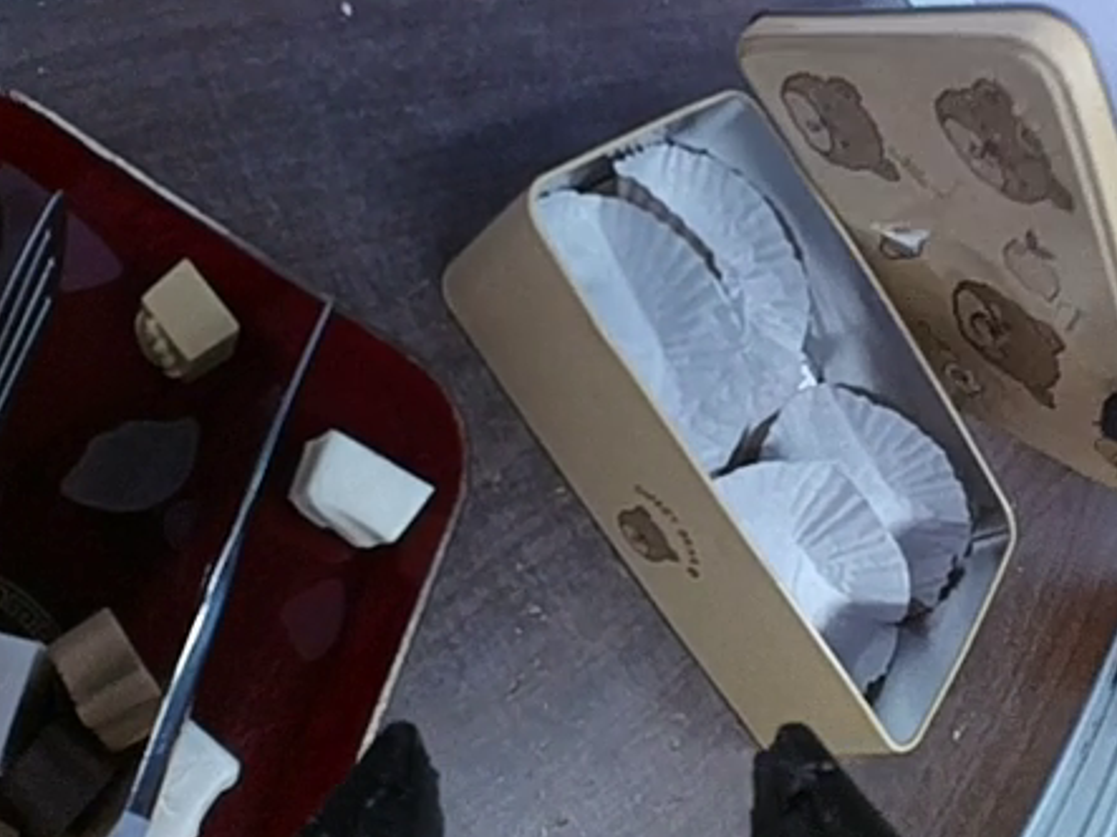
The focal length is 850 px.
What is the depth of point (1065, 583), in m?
0.384
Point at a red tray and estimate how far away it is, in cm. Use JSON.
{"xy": [324, 613], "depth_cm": 18.5}
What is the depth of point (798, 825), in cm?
7.4
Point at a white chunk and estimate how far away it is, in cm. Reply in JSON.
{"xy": [351, 490], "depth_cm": 17.6}
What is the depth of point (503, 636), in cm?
21.1
